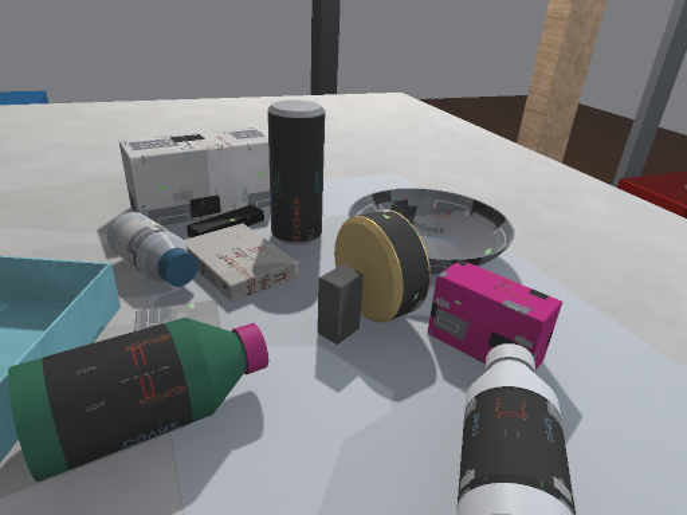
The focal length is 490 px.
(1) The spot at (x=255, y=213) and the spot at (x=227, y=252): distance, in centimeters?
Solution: 10cm.
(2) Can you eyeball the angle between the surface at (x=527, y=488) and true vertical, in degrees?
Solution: 89°.
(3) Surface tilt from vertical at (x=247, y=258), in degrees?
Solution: 90°.
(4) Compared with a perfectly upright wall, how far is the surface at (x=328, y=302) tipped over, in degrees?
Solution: 0°.
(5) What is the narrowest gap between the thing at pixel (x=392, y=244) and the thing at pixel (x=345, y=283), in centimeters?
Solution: 1cm.
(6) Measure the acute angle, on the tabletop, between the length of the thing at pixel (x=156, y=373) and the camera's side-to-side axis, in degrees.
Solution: 32°.
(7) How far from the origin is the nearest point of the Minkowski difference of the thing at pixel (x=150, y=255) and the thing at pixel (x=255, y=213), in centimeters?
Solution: 4cm.
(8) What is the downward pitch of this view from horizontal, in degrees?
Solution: 30°.
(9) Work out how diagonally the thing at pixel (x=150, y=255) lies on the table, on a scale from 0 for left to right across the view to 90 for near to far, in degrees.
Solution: 42°.
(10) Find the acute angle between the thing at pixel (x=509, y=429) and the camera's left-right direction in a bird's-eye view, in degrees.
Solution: 74°.
